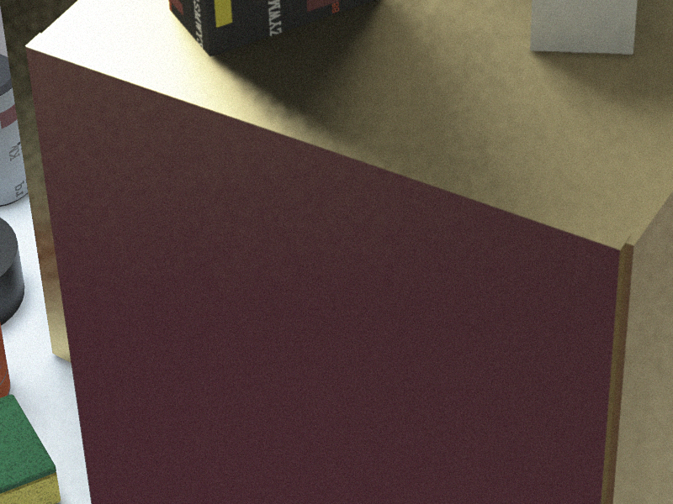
**Estimate how far from the lens the spot at pixel (13, 179) is. Answer in meters.**
around 1.94 m

**Where along the depth axis is the spot at pixel (528, 194), counting from the camera (meters)?**
around 0.94 m

**Which of the spot at pixel (57, 303) and the spot at pixel (582, 49) is at the greater distance from the camera?**
the spot at pixel (57, 303)

**distance camera the spot at pixel (60, 333)
Answer in meters.**
around 1.79 m

**Next, the distance between the spot at pixel (13, 179) and the spot at pixel (6, 70). Answer in meters.**
around 0.10 m

**I'd like the distance from the camera to the spot at pixel (6, 70). Answer in meters.**
around 1.89 m

